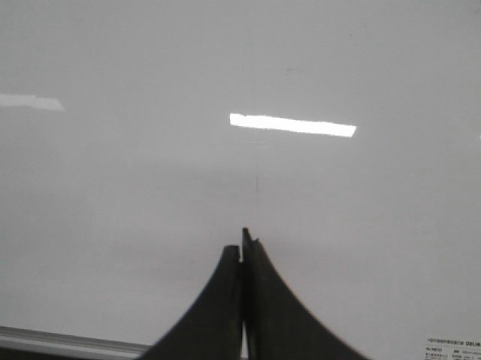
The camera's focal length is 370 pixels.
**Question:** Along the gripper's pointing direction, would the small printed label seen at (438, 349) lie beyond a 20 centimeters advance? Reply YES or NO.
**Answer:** NO

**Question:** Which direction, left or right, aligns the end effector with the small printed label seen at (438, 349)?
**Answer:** Hmm, right.

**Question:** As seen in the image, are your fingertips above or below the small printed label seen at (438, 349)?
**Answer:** The fingertips appear above the small printed label seen at (438, 349) in the image.

